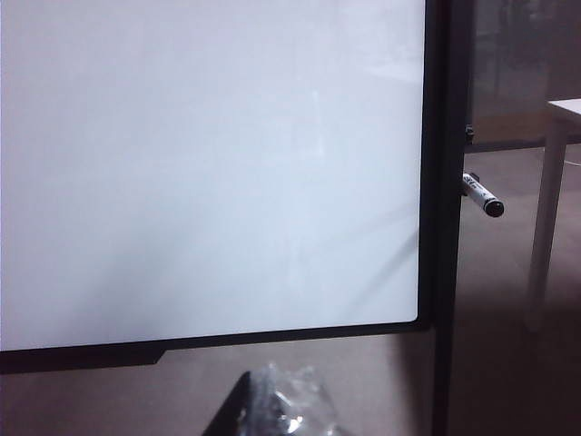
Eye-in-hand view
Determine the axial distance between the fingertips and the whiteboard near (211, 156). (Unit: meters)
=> 0.327
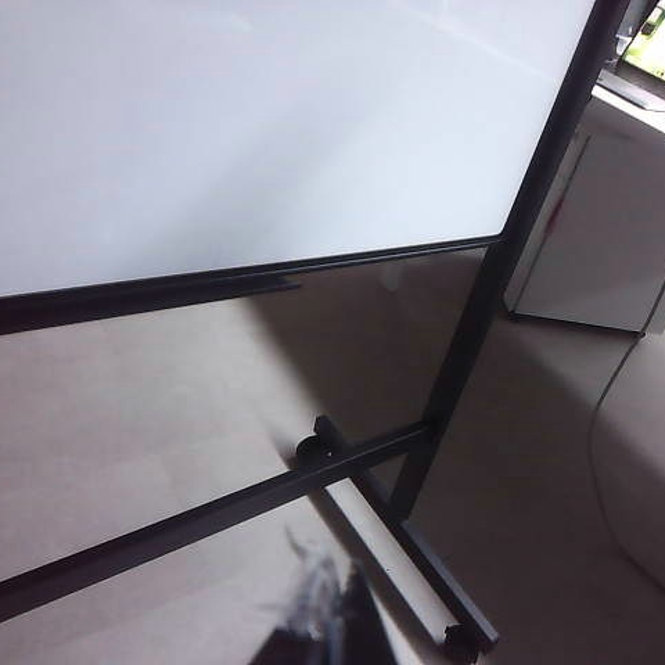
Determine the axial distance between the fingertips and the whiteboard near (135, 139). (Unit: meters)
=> 0.385
